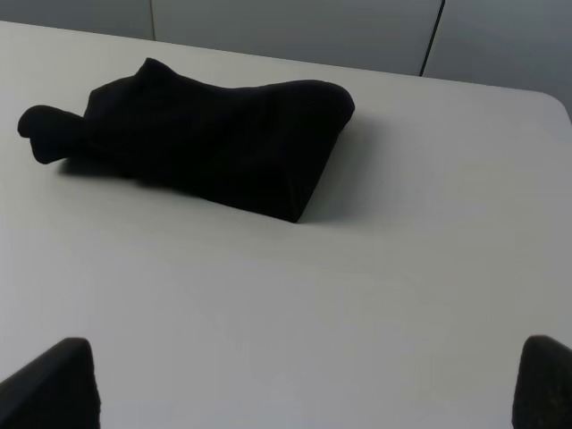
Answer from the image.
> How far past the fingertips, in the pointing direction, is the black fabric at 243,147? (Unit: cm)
37.5
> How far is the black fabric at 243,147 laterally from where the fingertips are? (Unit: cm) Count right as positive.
-4.0
